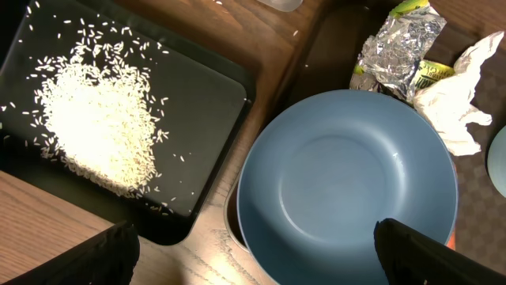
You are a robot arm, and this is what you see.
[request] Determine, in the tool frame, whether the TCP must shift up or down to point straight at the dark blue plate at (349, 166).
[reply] down
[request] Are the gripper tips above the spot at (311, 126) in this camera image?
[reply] no
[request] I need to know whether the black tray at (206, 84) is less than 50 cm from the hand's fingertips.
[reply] yes
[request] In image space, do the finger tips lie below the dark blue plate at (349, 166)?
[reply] yes
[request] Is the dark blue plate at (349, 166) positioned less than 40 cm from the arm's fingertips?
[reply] yes
